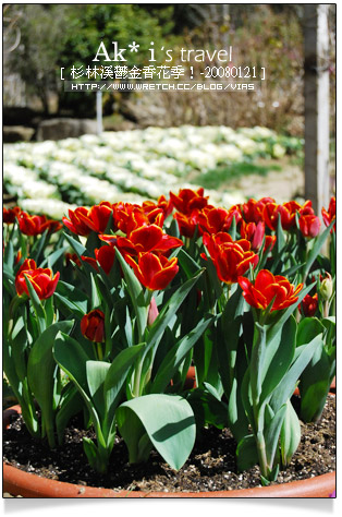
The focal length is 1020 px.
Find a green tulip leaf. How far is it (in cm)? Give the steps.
Location: (48, 377)
Edges: (49, 326), (50, 445)
Size in pixels = sqrt((50 - 49)^2 + (445 - 326)^2) = 119 px
Actual size ≈ 17.6 cm
Distance = focal length * actual size / size in pixels = 1020 * 17.6 / 119 = 150.9 cm
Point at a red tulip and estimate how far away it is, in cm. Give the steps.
Location: (144, 241)
Edges: (102, 240), (181, 240)
Size in pixels = 181 - 102 = 79 px
Actual size ≈ 11.1 cm
Distance = focal length * actual size / size in pixels = 1020 * 11.1 / 79 = 143.3 cm
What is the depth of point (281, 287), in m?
1.389
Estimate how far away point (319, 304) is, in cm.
162.6
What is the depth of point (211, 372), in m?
1.553
